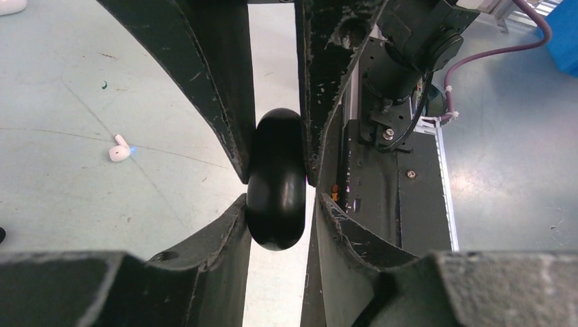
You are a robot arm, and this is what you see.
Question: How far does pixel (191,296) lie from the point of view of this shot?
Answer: Approx. 5.4 centimeters.

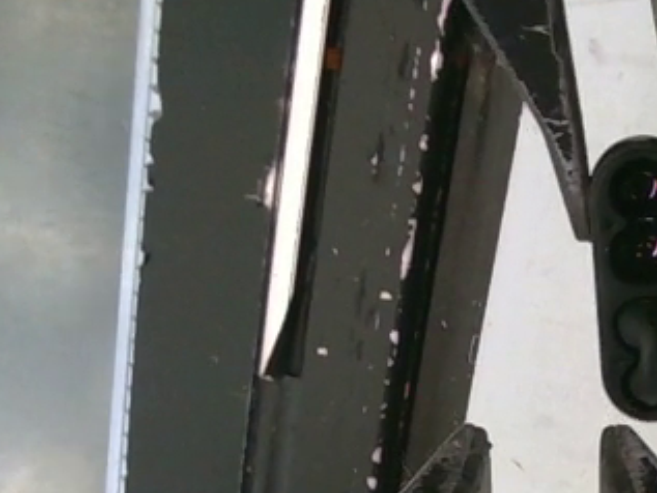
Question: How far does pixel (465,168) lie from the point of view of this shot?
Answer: Approx. 35.8 centimeters.

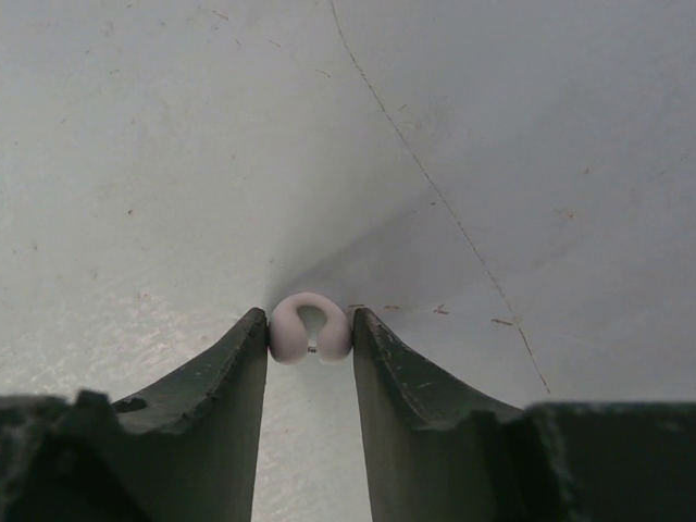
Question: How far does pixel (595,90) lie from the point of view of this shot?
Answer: Approx. 13.6 centimeters.

